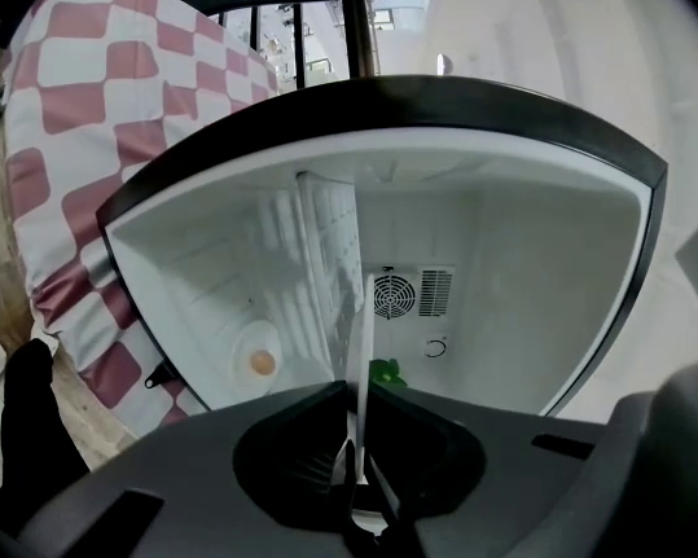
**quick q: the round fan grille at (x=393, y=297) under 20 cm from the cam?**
Nope

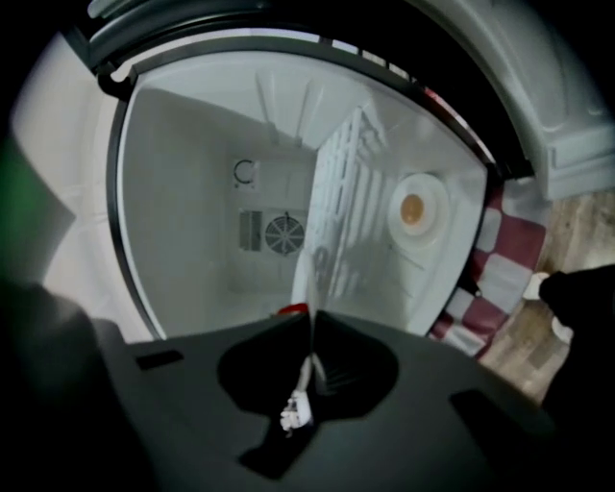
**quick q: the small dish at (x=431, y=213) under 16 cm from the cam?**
Nope

